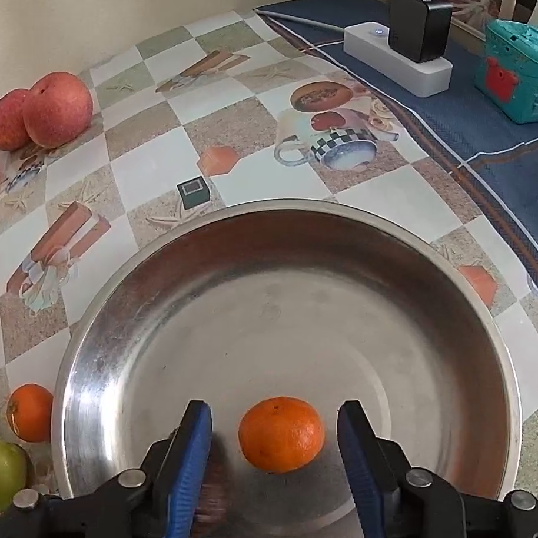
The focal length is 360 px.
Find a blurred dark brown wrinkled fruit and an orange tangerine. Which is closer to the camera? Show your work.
Blurred dark brown wrinkled fruit: pixel (215, 487), depth ≈ 17.0 cm
Orange tangerine: pixel (280, 434), depth ≈ 13.5 cm
Depths: 13.5 < 17.0
Closer to the camera: orange tangerine
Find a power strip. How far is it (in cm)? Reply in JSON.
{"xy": [396, 57], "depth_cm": 24.8}
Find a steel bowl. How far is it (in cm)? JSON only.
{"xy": [391, 278], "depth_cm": 18.6}
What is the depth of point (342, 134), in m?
0.24
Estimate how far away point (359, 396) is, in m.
0.18
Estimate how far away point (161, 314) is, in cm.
20.1
